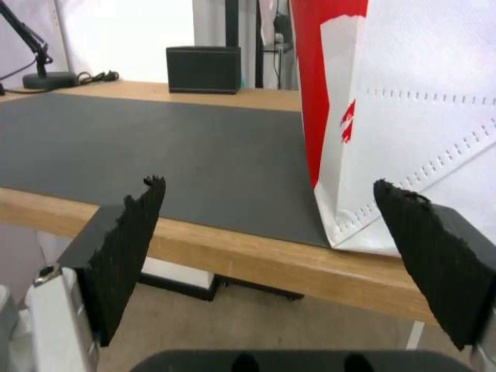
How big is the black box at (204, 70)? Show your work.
Actual size ≈ 21.0 cm
Edges: (168, 70), (240, 70)
Size in the image = 240 - 168 = 72 px
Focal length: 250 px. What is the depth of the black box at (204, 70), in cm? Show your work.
Depth = focal length · actual size / size in the image = 250 · 21.0 / 72 = 72.9 cm
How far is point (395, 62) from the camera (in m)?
0.16
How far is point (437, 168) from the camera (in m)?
0.17
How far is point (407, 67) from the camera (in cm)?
16.0
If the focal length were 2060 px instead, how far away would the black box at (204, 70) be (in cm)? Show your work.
Depth = focal length · actual size / size in the image = 2060 · 21.0 / 72 = 600.8 cm
